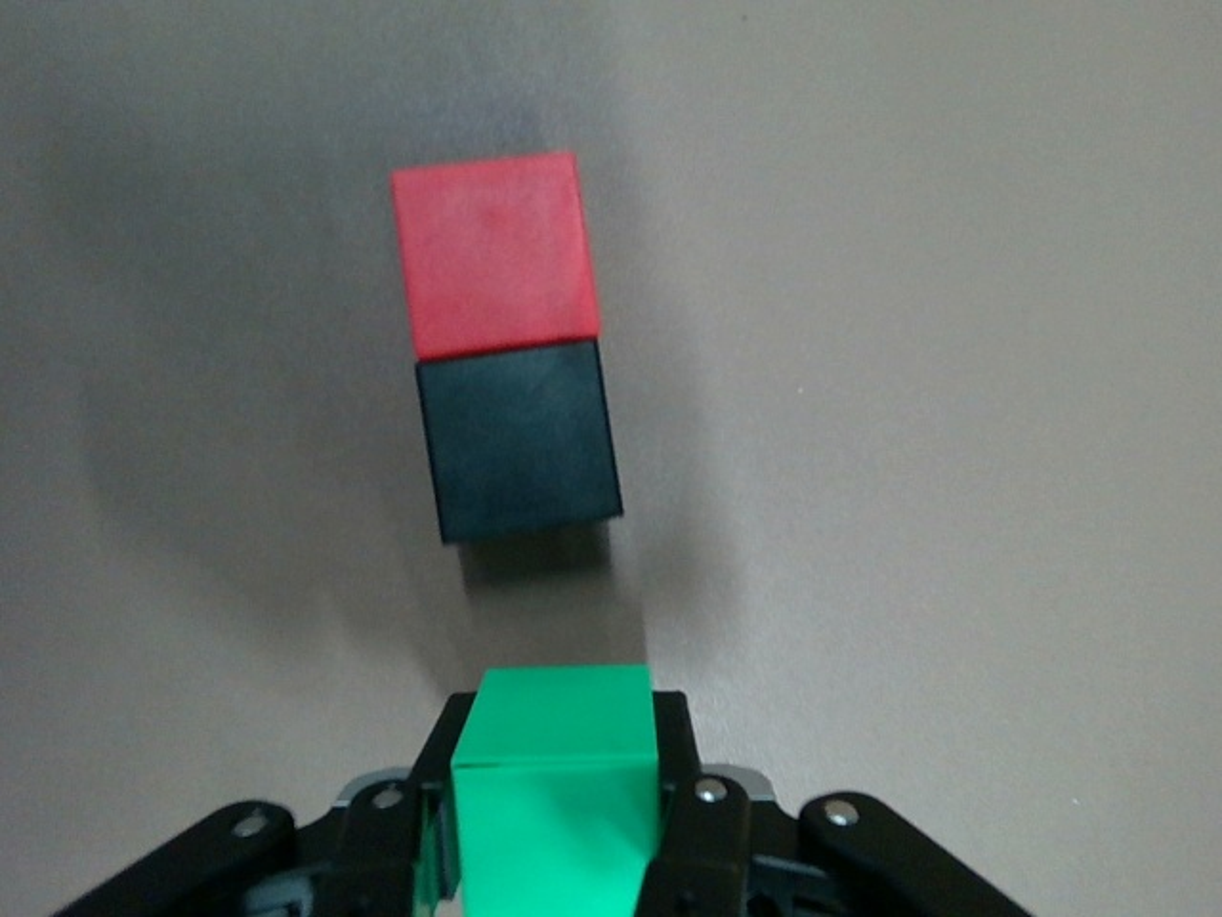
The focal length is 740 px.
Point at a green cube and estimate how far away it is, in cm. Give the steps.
Pixel: (554, 765)
Endpoints: (455, 791), (657, 791)
Span in pixels = 657 − 455 = 202 px
Physical span ≈ 3.2 cm
Distance from the camera = focal length × physical span / span in pixels = 740 × 3.2 / 202 = 11.7 cm
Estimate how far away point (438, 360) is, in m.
0.131
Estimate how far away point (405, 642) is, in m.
0.172
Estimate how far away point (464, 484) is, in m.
0.132
